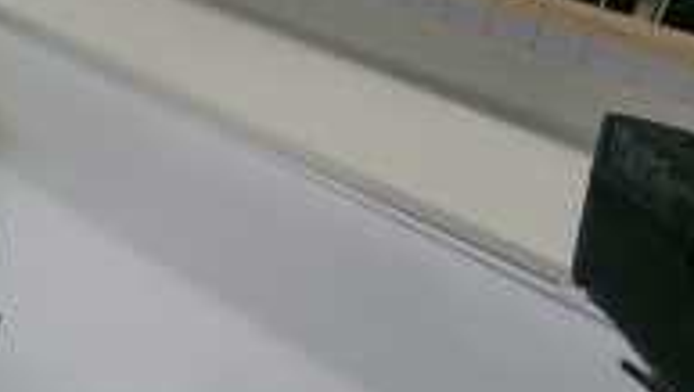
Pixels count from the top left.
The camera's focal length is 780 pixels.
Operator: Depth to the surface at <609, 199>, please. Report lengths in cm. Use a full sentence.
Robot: The range from the camera to the surface at <609, 199> is 9.9 centimeters.
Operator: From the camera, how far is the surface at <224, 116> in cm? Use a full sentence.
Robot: From the lens, the surface at <224, 116> is about 35.7 centimeters away.
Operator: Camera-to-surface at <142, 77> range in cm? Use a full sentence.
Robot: From the lens, the surface at <142, 77> is about 37.2 centimeters away.
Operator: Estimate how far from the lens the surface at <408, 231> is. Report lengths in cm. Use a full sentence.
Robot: The picture puts the surface at <408, 231> at a depth of 33.0 centimeters.
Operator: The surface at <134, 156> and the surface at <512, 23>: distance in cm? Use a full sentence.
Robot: The 3D distance between the surface at <134, 156> and the surface at <512, 23> comes to 24.7 centimeters.
